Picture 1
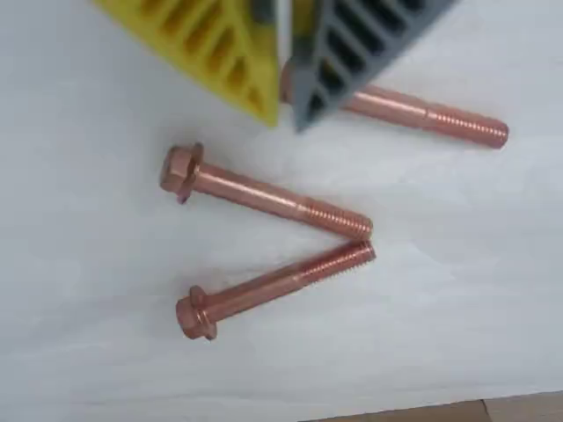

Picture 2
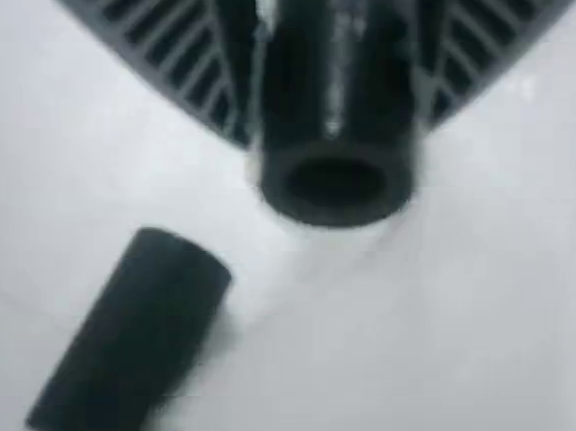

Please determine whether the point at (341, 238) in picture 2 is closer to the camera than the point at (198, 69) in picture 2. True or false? false
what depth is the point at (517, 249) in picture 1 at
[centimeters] 18.2 centimeters
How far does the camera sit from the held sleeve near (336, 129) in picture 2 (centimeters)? 10.6 centimeters
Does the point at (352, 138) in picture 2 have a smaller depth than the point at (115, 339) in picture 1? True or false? true
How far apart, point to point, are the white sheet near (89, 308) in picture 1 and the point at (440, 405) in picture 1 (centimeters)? 16.8 centimeters
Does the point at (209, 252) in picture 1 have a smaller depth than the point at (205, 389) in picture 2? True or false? true
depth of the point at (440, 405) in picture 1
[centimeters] 18.7 centimeters
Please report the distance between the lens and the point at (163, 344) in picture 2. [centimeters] 17.3 centimeters
